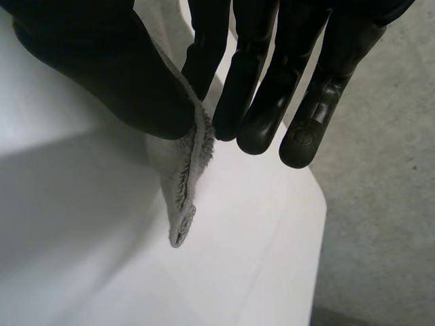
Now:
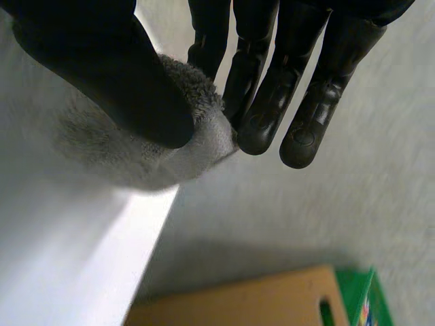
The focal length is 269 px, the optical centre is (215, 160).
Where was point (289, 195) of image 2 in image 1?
[422, 274]
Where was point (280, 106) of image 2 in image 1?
on the gripper
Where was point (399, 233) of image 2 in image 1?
out of view
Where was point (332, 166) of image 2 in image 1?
out of view
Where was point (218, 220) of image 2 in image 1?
[337, 289]
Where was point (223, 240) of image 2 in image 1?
[342, 311]
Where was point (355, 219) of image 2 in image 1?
out of view
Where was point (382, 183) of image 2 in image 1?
out of view
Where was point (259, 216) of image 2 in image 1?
[384, 291]
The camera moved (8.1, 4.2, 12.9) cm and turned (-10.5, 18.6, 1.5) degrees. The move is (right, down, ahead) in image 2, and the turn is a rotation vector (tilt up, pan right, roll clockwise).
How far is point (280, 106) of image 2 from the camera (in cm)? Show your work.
Same point in image 1: it moves with the camera, so can't triangulate
Depth by eye ~ 12.6 cm
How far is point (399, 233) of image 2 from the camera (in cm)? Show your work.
Same point in image 1: out of view, so can't triangulate
Depth by eye ~ 67.1 cm
